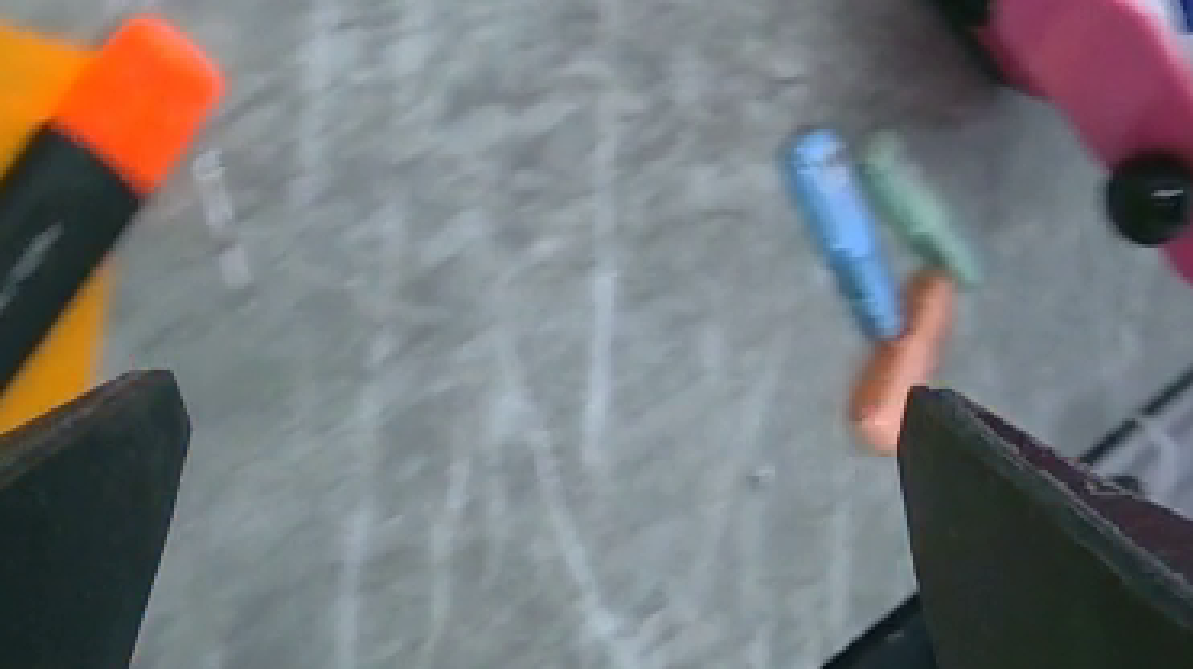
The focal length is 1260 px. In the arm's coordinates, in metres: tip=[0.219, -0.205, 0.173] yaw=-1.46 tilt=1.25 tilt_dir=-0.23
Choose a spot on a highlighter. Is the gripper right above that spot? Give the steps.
Highlighter: at (81, 178)
Spot straight below the gripper: (18, 458)
Offset right in the picture ~ -0.001 m
Offset up in the picture ~ 0.056 m
Picture right, in the arm's axes = (cos(yaw), sin(yaw)) = (cos(-1.46), sin(-1.46)) = (0.111, -0.994)
Picture up, in the arm's axes = (-sin(yaw), cos(yaw)) = (0.994, 0.111)
Move = offset right * picture right + offset up * picture up = -0.001 * (0.111, -0.994) + 0.056 * (0.994, 0.111) = (0.056, 0.007) m
Target = tip + move = (0.219, -0.205) + (0.056, 0.007) = (0.275, -0.198) m
Length of the move = sqrt(0.056**2 + 0.007**2) = 0.056 m
Lined up (within 0.02 m)? 0.056 >= 0.02, so no
